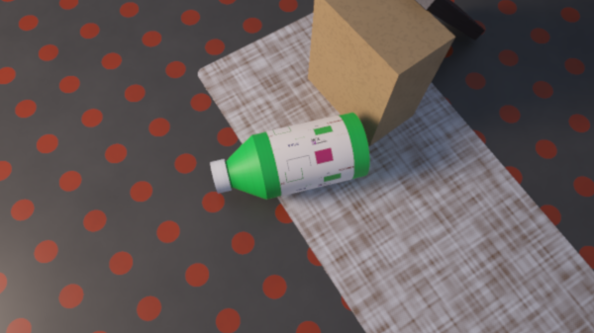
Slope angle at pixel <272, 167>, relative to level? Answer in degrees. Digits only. 29
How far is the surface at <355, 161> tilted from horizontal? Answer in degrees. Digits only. 53
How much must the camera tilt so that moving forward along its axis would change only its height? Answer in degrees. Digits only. 24
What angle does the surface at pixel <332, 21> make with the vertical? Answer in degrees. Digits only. 0
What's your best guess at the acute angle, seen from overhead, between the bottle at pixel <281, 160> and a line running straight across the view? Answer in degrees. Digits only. 15
